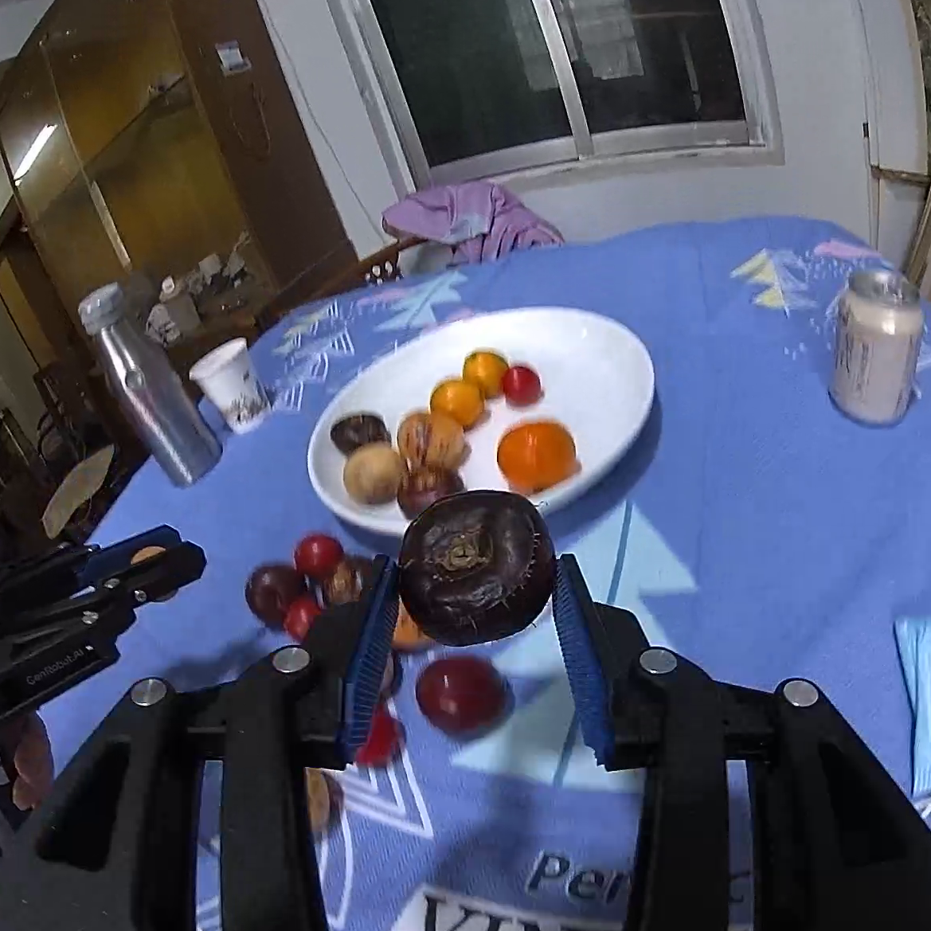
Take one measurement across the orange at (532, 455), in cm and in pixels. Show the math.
Physical size ≈ 4.4 cm
Edge pixels: (501, 470), (572, 438)
Size in pixels = √((572 - 501)² + (470 - 438)²) = 78 px
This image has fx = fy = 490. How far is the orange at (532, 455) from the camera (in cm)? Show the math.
Depth = focal length × physical size / size in pixels = 490 × 4.4 / 78 = 27.6 cm
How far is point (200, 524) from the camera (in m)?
0.39
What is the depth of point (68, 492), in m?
1.41
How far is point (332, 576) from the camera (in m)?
0.27
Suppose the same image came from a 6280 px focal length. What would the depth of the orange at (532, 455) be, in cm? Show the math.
Depth = focal length × physical size / size in pixels = 6280 × 4.4 / 78 = 354.3 cm
